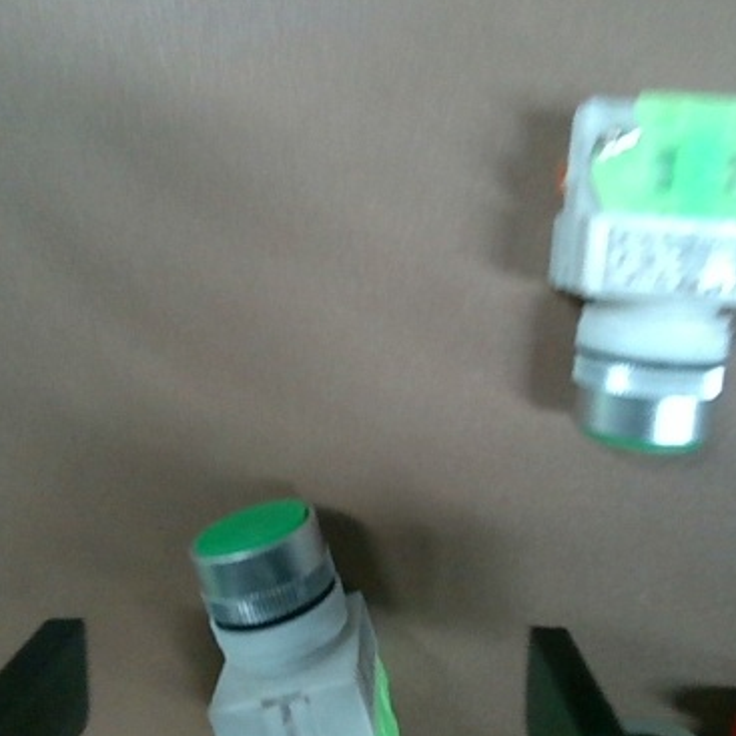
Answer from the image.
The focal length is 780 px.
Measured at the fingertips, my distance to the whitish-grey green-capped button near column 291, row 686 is 0.7in.
